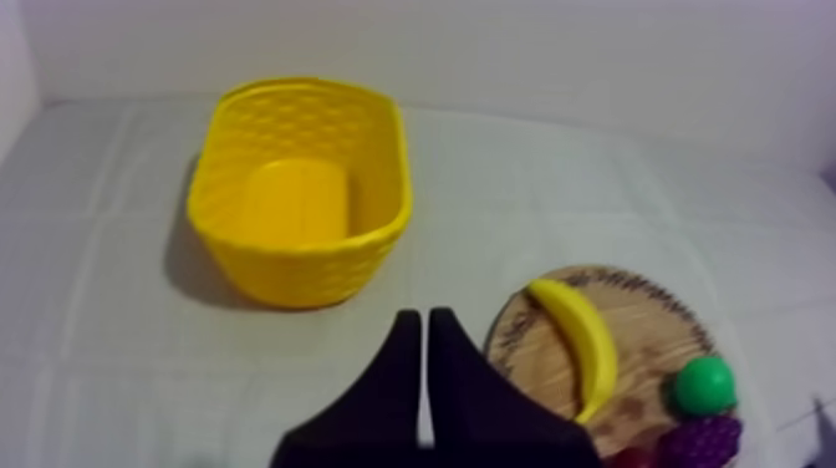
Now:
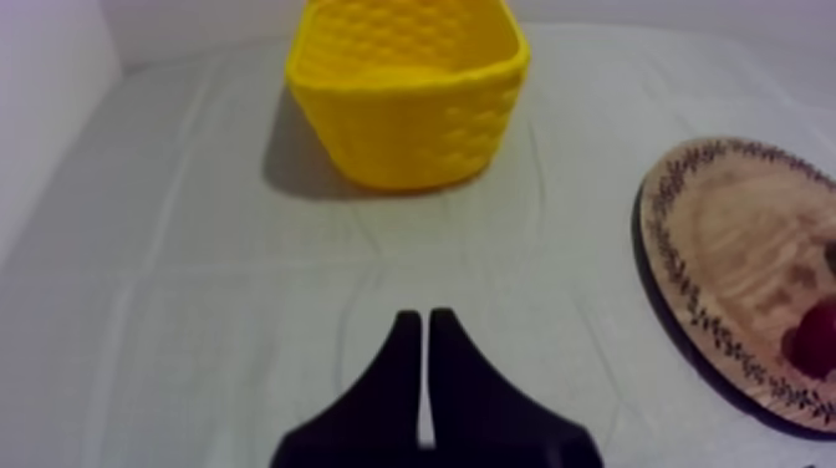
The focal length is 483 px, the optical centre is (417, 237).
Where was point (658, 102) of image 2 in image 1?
[536, 218]
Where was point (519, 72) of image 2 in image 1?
[397, 233]
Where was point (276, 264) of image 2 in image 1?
[176, 366]
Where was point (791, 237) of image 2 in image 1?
[631, 368]
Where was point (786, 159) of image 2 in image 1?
[647, 290]
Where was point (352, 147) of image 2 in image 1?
[244, 276]
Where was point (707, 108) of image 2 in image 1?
[583, 226]
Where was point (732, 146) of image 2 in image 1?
[596, 276]
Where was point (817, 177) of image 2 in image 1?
[673, 308]
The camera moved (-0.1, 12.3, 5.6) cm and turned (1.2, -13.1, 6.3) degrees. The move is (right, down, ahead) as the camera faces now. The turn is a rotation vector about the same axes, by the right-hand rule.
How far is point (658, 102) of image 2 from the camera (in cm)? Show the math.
In image 1: (536, 218)
Lens distortion: too large to triangulate
Depth ≈ 50.0 cm
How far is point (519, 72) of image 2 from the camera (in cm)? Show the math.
In image 1: (397, 233)
Lens distortion: too large to triangulate
Depth ≈ 33.4 cm
